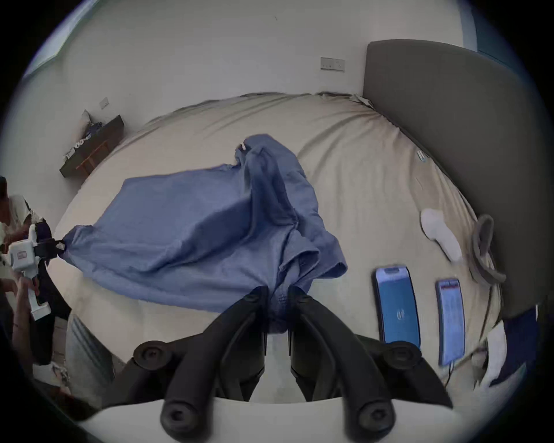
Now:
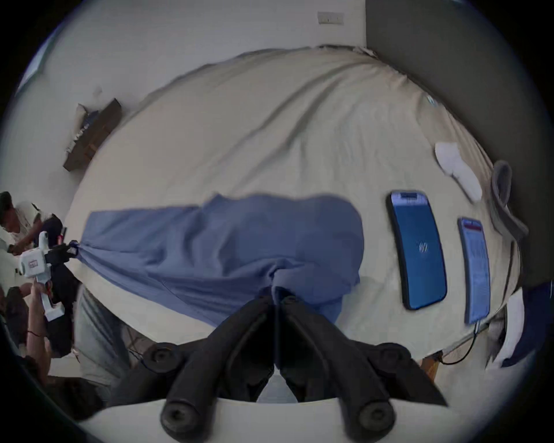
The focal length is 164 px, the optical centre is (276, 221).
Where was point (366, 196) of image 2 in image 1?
[355, 271]
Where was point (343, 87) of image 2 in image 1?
[341, 147]
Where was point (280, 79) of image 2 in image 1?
[282, 132]
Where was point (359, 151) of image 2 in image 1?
[351, 225]
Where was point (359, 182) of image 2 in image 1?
[350, 258]
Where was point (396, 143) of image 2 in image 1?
[385, 213]
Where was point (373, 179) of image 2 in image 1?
[362, 254]
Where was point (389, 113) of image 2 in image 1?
[382, 178]
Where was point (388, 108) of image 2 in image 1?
[381, 172]
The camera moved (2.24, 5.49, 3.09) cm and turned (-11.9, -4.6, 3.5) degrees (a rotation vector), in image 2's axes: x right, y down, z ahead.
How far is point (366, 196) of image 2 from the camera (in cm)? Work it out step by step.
Same point in image 1: (355, 271)
Lens distortion: too large to triangulate
Estimated depth ≈ 19.5 cm
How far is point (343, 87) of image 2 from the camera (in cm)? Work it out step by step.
Same point in image 1: (341, 147)
Lens distortion: too large to triangulate
Estimated depth ≈ 32.7 cm
